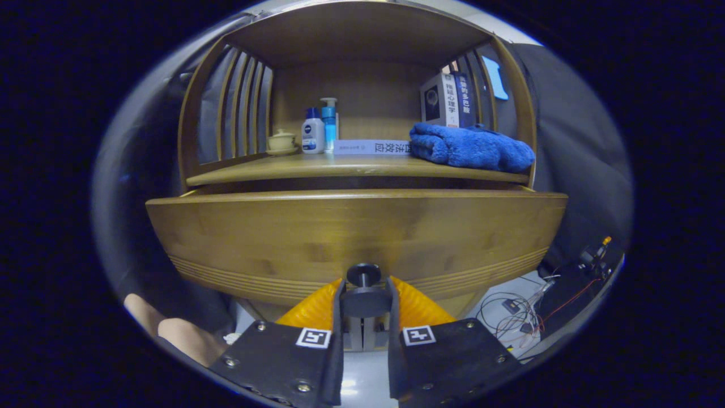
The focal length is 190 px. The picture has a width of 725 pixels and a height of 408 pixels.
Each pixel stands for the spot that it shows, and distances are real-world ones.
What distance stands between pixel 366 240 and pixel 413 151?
25.9 cm

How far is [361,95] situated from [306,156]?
291 millimetres

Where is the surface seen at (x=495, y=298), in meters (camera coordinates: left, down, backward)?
(-0.682, 0.538, -0.710)

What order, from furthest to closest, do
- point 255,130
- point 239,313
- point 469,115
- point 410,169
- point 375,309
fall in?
point 239,313
point 255,130
point 469,115
point 410,169
point 375,309

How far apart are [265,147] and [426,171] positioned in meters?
0.463

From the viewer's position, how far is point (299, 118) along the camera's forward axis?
0.458 meters

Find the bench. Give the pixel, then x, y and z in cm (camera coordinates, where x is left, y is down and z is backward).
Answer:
(350, 167), at (1.8, -5.4, -19.2)

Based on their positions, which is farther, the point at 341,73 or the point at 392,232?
the point at 341,73

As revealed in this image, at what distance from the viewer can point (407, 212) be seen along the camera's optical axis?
12.0 cm

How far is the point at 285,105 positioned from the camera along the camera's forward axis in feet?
1.425

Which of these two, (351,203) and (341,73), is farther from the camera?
(341,73)

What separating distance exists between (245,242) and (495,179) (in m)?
0.294

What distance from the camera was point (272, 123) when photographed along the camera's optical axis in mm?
451

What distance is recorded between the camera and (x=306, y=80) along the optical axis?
40.5 cm

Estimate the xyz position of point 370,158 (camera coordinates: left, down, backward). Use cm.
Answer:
(-0.4, -9.0, -26.7)

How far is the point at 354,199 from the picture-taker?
11.4 cm

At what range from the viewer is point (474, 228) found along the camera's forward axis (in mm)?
131

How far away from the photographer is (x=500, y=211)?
0.127 m
